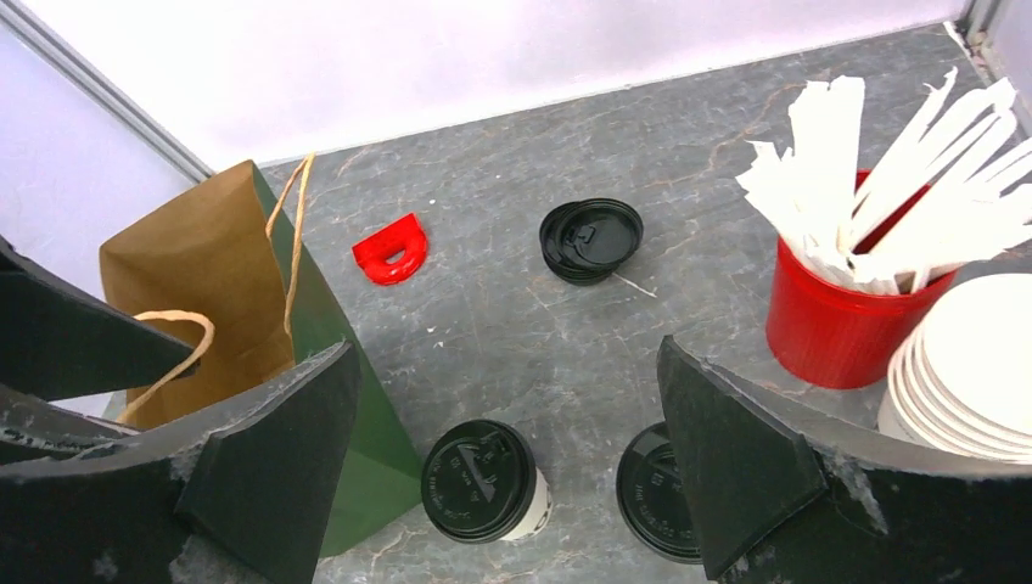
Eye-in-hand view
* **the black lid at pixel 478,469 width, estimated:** 88 millimetres
